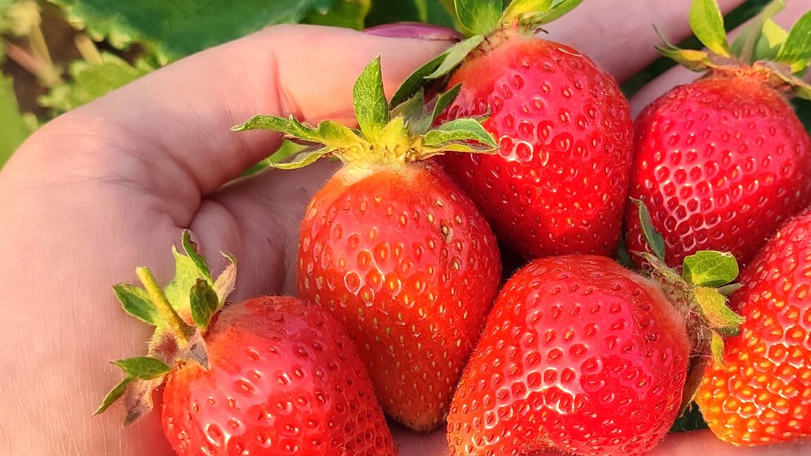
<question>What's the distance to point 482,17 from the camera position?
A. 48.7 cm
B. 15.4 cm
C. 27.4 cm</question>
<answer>B.</answer>
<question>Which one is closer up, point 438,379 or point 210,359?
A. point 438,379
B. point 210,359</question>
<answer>B.</answer>
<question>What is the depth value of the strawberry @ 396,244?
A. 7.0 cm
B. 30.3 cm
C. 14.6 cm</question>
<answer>C.</answer>
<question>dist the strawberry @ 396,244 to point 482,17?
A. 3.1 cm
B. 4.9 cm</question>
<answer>A.</answer>
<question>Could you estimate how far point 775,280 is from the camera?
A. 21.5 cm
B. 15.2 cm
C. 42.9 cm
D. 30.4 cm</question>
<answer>B.</answer>
